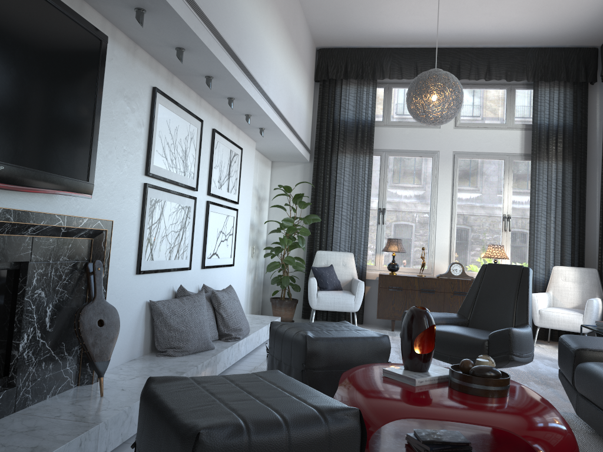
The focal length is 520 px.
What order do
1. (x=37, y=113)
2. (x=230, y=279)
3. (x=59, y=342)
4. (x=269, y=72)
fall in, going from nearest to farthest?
(x=37, y=113)
(x=59, y=342)
(x=269, y=72)
(x=230, y=279)

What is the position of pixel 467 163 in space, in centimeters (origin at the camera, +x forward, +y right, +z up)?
(613, 196, 48)

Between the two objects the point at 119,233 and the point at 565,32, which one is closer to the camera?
the point at 119,233

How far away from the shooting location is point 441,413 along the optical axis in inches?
74.7

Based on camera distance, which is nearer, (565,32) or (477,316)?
(477,316)

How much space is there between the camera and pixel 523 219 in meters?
5.98

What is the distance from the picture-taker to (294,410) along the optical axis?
1.52 meters

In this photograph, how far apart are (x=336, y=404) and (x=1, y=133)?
140 cm

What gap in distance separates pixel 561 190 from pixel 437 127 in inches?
60.6

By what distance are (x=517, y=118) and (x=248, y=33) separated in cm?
385

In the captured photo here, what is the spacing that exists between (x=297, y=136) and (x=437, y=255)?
7.13 ft

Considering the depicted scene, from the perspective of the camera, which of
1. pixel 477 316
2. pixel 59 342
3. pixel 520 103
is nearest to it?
pixel 59 342

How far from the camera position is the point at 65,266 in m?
2.25

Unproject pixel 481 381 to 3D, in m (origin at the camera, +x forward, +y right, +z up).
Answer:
(2.07, 0.71, -0.70)

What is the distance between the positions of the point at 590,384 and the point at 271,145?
3690 mm

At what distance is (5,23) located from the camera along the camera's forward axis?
5.66 ft

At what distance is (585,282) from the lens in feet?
17.8

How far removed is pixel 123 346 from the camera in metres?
2.85

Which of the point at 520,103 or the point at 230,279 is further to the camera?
the point at 520,103

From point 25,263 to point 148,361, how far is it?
3.79 feet

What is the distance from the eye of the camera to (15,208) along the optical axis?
1.98 metres

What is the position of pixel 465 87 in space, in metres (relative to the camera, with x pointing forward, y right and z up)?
(6.19, 1.95, 1.40)

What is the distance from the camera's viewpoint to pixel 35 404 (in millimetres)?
2099
